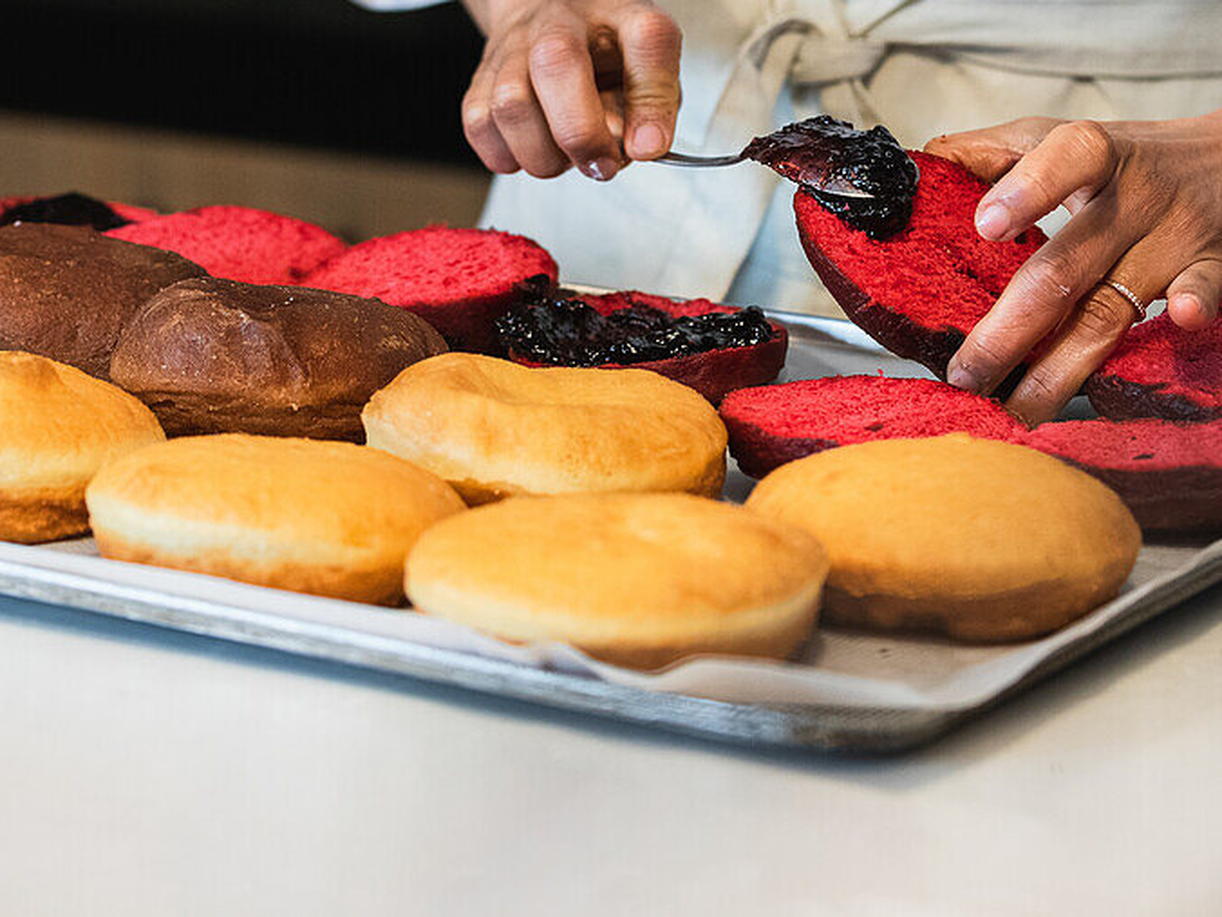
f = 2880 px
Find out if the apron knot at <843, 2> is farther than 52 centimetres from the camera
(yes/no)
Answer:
Yes.
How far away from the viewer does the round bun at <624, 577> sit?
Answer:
63.6 centimetres.
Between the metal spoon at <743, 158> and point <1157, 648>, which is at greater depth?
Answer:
The metal spoon at <743, 158>.
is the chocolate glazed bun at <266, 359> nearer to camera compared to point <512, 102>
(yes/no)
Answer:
Yes.
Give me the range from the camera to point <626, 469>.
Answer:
71.7 centimetres.
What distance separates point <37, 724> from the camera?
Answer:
63.5 centimetres.
